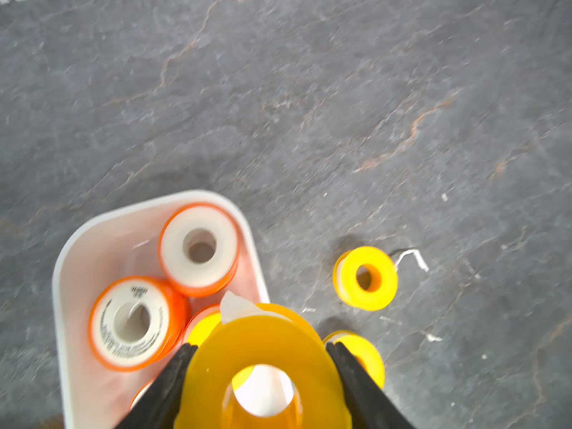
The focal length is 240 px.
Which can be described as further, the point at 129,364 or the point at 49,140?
the point at 49,140

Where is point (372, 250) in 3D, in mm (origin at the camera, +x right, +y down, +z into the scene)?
(87, 35, 258)

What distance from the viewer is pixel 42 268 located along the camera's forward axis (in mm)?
229

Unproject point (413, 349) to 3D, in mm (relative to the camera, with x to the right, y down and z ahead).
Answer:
(133, 134, 267)

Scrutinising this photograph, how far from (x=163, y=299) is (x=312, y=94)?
0.280m

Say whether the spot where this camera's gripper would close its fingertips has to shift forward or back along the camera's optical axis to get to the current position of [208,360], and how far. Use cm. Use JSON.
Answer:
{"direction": "back", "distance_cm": 1.7}

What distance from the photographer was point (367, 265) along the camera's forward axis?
10.30 inches

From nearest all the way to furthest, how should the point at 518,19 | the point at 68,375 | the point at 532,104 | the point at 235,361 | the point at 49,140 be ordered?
the point at 235,361, the point at 68,375, the point at 49,140, the point at 532,104, the point at 518,19

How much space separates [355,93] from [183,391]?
13.52 inches

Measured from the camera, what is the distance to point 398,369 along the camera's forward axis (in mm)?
261

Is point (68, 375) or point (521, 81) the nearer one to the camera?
point (68, 375)

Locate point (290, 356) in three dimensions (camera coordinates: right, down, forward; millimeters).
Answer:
(1, 45, 80)

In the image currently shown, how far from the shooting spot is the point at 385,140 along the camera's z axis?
31.5 centimetres

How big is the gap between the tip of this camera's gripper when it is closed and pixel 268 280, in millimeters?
167

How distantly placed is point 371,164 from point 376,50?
0.156 m

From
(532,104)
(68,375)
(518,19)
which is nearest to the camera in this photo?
(68,375)

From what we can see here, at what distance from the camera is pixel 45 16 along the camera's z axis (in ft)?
0.945

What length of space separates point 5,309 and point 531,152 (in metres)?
0.630

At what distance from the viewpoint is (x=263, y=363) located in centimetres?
7.9

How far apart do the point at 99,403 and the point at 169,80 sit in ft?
1.069

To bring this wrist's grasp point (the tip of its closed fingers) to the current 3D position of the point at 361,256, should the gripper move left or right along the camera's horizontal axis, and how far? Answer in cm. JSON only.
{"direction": "right", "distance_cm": 8.5}

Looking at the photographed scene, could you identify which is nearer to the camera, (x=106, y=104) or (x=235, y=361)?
(x=235, y=361)

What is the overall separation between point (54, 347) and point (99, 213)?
5.26 inches

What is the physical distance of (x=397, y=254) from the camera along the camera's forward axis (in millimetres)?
286

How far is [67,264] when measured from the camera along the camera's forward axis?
0.180 metres

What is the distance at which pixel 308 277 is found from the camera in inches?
10.51

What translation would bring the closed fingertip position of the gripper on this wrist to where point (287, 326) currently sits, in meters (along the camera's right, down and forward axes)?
(0.010, -0.016, -0.013)
